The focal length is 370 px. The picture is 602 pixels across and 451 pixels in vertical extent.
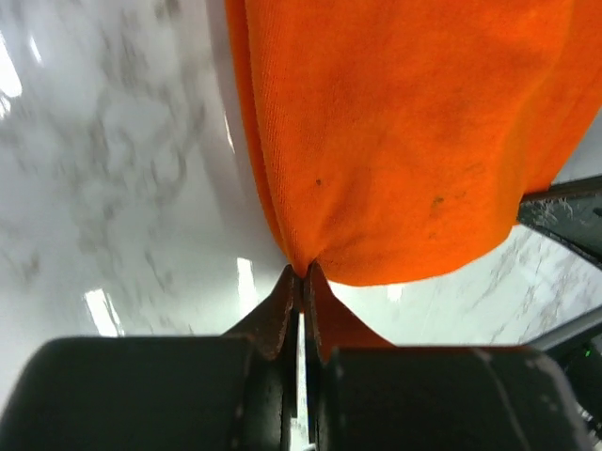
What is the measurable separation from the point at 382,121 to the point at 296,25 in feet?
0.143

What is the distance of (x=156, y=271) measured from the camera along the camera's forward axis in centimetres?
12.7

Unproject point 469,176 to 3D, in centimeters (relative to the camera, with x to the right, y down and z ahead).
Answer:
(6.6, -2.1, 14.9)

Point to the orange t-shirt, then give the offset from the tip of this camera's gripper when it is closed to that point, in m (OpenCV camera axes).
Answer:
(395, 141), offset (0.033, -0.049, -0.018)

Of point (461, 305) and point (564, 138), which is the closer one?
point (564, 138)

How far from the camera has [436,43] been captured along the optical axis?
117mm

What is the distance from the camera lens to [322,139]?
12.2 cm

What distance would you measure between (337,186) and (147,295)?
7.8cm

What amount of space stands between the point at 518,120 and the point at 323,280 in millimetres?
106

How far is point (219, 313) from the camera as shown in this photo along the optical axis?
15.2 cm

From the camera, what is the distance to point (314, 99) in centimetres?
11.3

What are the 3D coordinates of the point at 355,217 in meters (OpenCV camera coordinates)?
(0.018, -0.004, 0.138)

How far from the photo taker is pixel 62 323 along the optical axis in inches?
4.82

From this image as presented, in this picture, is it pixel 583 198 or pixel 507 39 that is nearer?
pixel 507 39

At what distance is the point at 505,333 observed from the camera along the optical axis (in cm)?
31.8

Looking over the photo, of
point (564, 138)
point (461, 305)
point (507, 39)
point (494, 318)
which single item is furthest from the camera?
point (494, 318)

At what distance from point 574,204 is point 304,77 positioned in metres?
0.154

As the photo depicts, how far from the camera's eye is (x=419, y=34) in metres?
0.113
